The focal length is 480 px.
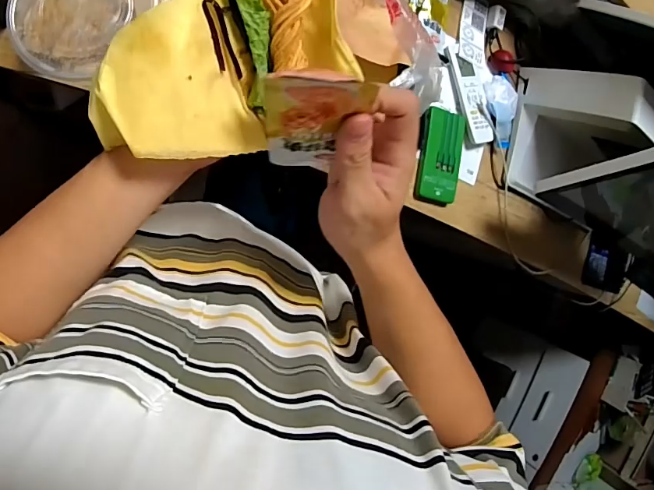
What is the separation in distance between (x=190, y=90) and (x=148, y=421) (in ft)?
0.68

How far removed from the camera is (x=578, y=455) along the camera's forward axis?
146.3cm

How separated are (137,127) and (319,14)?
158 millimetres

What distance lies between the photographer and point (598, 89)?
0.59m

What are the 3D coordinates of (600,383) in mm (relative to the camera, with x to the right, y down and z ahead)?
(989, 454, 1431)

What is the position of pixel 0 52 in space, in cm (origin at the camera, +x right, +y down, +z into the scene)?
(-37.9, -24.3, 44.7)

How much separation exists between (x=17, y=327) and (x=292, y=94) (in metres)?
0.25

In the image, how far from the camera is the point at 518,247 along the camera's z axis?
0.82 m

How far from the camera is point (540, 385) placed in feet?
5.09

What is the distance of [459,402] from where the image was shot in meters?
0.38

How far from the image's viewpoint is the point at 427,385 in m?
0.36

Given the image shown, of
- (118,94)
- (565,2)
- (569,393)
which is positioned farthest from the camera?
(569,393)

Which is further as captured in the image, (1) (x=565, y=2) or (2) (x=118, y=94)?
(1) (x=565, y=2)

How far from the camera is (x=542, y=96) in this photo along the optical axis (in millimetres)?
709

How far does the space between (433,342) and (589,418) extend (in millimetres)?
1491

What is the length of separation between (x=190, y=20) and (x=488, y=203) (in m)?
0.60

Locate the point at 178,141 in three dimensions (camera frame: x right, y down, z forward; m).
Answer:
(-0.094, -0.067, 0.293)

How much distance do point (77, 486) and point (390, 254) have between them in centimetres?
24.3

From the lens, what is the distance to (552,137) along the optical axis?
2.416 ft

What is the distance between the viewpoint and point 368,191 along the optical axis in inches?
11.20

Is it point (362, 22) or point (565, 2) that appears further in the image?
point (565, 2)

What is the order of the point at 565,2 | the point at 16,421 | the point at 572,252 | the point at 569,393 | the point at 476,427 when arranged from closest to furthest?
the point at 16,421, the point at 476,427, the point at 565,2, the point at 572,252, the point at 569,393

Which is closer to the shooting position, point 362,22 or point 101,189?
point 101,189
